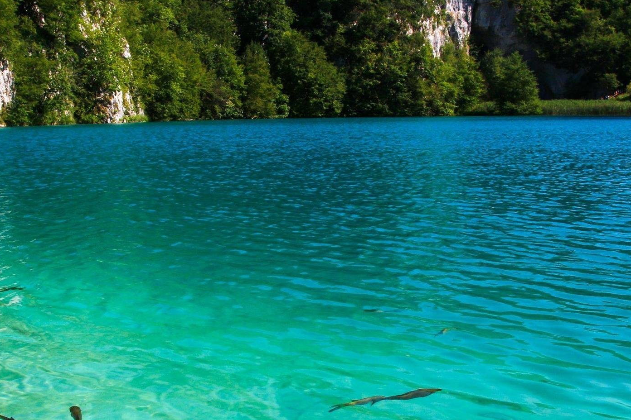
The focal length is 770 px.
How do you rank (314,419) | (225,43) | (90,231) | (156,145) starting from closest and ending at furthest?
1. (314,419)
2. (90,231)
3. (156,145)
4. (225,43)

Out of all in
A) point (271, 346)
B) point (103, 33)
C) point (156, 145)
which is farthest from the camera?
point (103, 33)

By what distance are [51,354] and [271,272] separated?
10.7 ft

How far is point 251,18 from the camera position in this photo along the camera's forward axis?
259 ft

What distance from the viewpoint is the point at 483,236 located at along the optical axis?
11.0 m

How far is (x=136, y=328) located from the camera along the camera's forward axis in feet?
22.2

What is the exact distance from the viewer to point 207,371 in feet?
18.8

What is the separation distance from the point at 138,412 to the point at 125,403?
19 cm

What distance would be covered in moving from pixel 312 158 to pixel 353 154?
6.81 ft

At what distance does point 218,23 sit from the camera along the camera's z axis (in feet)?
242

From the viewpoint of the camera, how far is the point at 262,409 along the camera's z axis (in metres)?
5.04

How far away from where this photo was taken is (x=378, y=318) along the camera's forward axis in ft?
23.0

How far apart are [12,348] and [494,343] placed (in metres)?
3.90

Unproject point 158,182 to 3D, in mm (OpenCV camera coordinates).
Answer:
(-3711, -652, 18002)

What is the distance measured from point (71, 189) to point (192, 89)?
49.1m

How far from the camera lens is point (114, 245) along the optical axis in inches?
412

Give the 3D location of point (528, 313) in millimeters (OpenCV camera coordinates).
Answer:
(1928, 946, 7101)

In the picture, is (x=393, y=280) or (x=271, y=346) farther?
(x=393, y=280)

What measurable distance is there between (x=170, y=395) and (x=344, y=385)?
122 cm

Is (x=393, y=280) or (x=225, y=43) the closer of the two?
(x=393, y=280)

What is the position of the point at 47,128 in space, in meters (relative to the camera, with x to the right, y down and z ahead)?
(-16.90, -5.14, 47.87)

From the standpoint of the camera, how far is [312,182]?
17.8 m

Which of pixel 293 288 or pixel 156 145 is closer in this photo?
pixel 293 288
